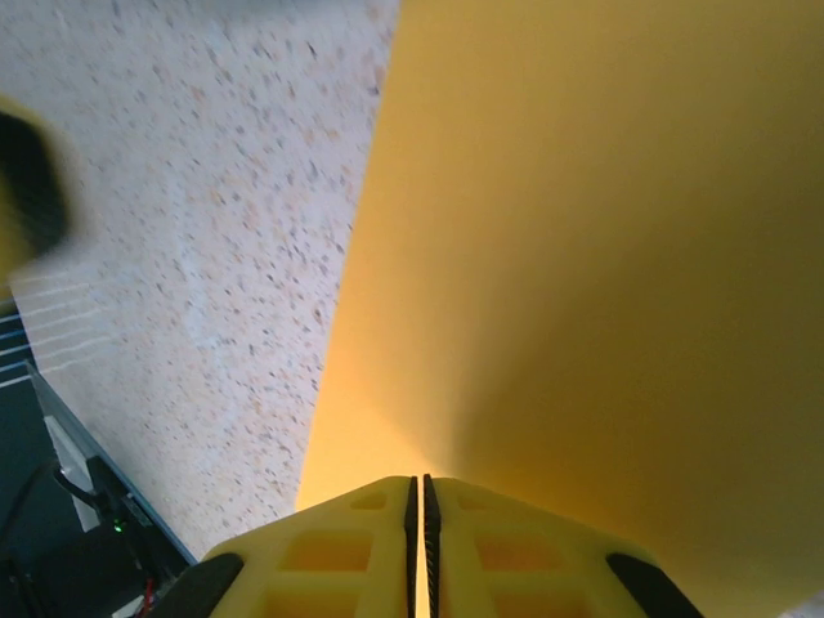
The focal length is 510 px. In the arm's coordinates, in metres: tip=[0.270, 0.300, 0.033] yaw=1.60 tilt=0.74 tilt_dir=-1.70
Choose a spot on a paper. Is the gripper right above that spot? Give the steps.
Paper: pixel (592, 258)
Where the gripper would land: (492, 445)
Error right in the picture ≈ 0.018 m
Error up in the picture ≈ 0.044 m
Picture right, in the arm's axes = (cos(yaw), sin(yaw)) = (cos(1.60), sin(1.60)) = (-0.029, 1.000)
Picture up, in the arm's axes = (-sin(yaw), cos(yaw)) = (-1.000, -0.029)
Move = error right * picture right + error up * picture up = 0.018 * (-0.029, 1.000) + 0.044 * (-1.000, -0.029) = (-0.045, 0.017) m
Target = tip + move = (0.270, 0.300) + (-0.045, 0.017) = (0.225, 0.317) m
Distance to move = sqrt((-0.045)^2 + 0.017^2) = 0.048 m
Lined up (within 0.02 m)? 0.048 >= 0.02, so no
